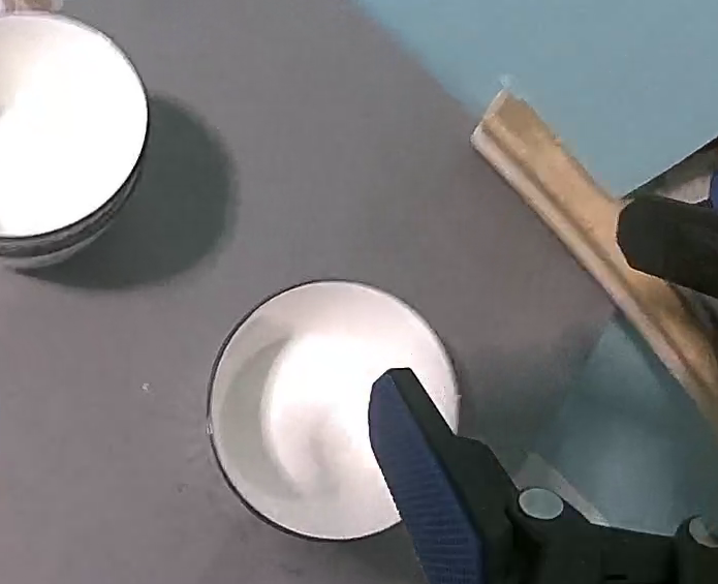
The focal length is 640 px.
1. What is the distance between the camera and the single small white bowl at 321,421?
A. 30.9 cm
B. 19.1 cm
A. 30.9 cm
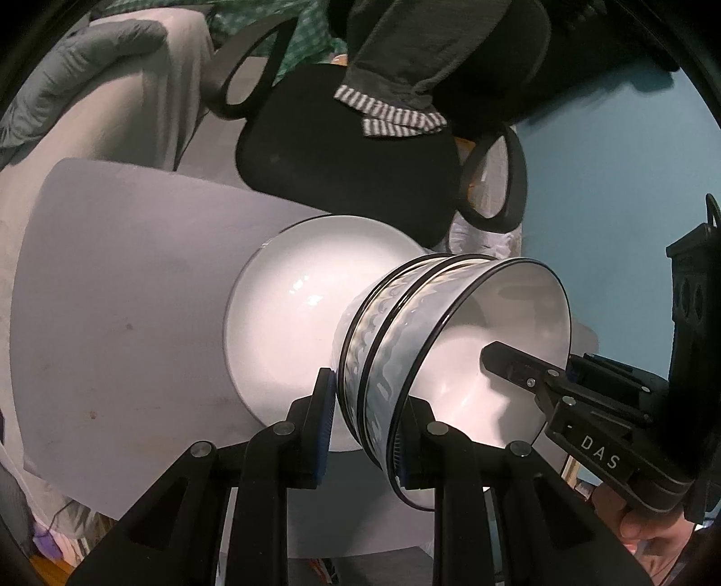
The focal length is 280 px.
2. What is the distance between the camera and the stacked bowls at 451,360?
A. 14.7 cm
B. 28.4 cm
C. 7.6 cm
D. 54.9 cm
A. 14.7 cm
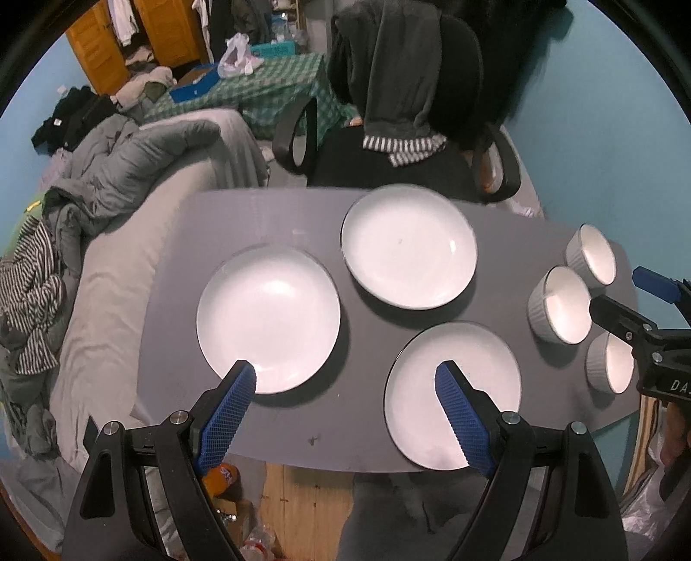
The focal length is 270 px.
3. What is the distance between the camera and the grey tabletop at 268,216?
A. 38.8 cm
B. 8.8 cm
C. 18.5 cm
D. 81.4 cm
A. 38.8 cm
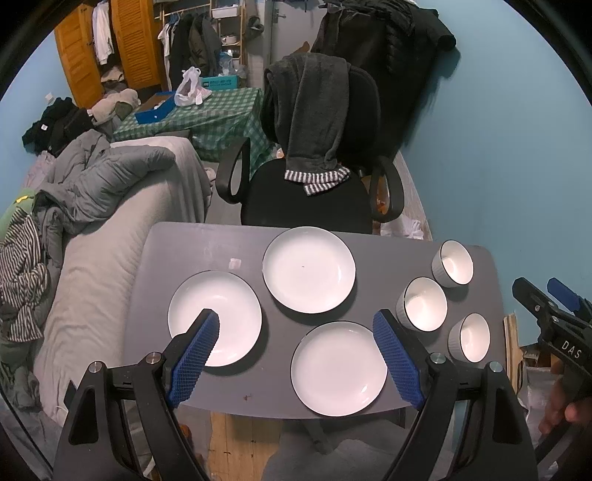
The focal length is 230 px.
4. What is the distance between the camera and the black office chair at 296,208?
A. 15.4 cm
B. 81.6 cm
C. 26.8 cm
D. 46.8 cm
B. 81.6 cm
